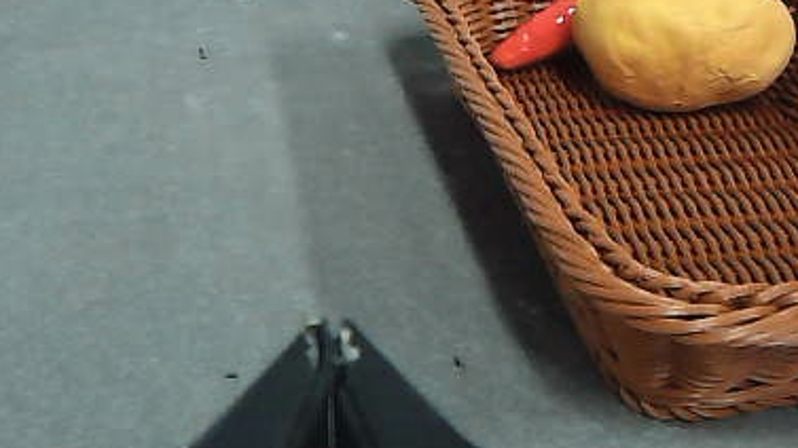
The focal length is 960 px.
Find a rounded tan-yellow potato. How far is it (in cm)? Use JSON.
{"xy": [680, 36], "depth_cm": 39.5}
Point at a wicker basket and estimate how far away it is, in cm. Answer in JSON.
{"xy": [784, 248], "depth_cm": 34.7}
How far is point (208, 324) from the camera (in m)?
0.320
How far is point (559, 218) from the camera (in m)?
0.277
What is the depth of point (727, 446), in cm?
27.9
